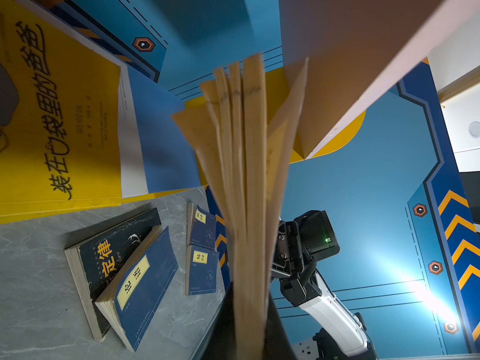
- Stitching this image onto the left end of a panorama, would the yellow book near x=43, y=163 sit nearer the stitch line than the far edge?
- no
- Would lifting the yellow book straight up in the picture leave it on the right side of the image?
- no
